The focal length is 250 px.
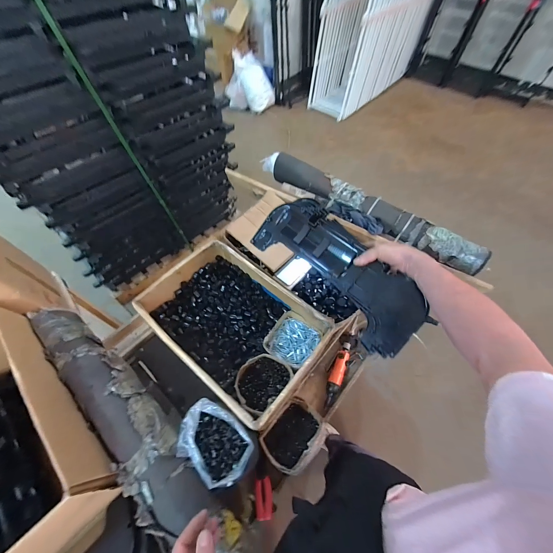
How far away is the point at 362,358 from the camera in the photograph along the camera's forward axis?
0.87 meters

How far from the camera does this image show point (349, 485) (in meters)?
0.52

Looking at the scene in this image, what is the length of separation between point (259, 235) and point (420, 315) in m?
0.46

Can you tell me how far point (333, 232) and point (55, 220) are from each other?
121.8 cm

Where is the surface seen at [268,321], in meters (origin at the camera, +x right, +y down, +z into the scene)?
(-0.028, 0.152, 0.847)

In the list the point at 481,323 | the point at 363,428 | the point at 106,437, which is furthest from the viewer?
the point at 363,428

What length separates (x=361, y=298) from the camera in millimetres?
605

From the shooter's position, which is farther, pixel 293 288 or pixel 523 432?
pixel 293 288

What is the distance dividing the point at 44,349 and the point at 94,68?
96.6 centimetres

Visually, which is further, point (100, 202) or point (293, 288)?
point (100, 202)

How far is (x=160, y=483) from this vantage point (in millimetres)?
518

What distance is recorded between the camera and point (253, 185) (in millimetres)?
1062

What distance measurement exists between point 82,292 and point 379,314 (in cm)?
160.1

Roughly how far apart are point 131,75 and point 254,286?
0.97 m

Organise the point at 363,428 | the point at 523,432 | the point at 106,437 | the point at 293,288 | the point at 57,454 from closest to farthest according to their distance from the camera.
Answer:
the point at 523,432
the point at 57,454
the point at 106,437
the point at 293,288
the point at 363,428

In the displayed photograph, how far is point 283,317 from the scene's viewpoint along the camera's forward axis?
834 millimetres

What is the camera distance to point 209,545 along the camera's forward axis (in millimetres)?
371

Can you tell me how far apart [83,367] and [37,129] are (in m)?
0.87

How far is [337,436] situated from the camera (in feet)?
3.93

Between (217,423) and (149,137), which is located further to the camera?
(149,137)

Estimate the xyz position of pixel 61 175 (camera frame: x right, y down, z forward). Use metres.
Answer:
(-0.873, -0.411, 1.009)

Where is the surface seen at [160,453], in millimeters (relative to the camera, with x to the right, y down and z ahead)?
(-254, 387, 543)

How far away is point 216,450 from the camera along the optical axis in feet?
1.94
